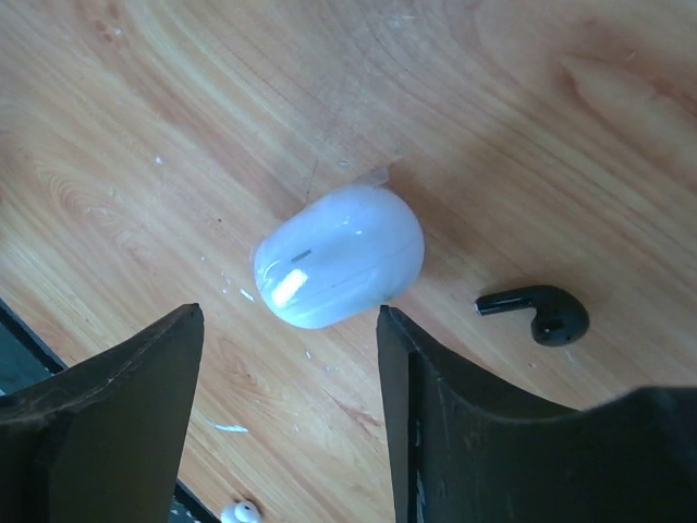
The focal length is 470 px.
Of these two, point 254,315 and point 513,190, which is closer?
point 513,190

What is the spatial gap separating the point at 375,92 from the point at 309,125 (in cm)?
2.6

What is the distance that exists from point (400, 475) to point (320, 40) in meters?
0.122

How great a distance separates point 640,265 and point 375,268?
71 mm

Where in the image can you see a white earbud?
(240, 511)

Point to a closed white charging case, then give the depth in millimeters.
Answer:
(339,255), 144 millimeters

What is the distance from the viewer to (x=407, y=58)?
13.3 centimetres

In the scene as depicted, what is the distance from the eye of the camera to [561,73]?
11.9cm

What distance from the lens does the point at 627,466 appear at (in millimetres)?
38

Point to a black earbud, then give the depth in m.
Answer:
[542,312], 0.144 m

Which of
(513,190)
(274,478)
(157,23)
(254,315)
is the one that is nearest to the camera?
(513,190)

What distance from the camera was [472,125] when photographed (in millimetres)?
134

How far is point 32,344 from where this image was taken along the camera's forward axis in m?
0.375

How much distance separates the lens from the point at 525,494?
5.4cm

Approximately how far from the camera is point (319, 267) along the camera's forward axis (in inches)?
5.78

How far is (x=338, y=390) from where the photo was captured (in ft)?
0.693

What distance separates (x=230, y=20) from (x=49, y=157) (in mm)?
144

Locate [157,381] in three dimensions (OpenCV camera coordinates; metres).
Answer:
(-0.043, 0.027, 0.101)

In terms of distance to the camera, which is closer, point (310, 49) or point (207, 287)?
point (310, 49)

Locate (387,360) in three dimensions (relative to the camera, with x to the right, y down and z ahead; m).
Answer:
(0.010, 0.025, 0.122)
